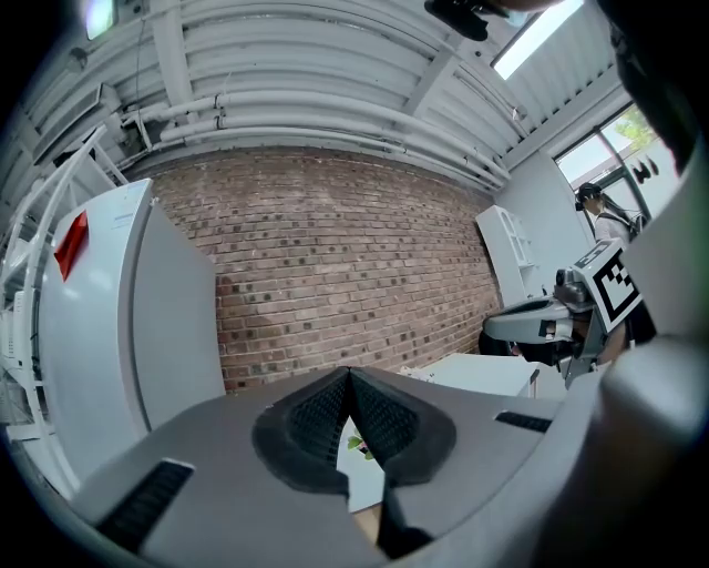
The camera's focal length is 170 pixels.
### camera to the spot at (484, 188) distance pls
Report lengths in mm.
Maybe 2005 mm.

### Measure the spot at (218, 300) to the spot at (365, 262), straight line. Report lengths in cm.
It comes to 84.8 cm.

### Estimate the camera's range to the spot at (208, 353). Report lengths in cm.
Maybe 52.4 cm.

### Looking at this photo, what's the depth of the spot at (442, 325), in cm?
That's 111.0 cm.

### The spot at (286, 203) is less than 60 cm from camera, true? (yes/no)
no

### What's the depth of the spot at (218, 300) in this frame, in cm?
It's roughly 72.0 cm from the lens.

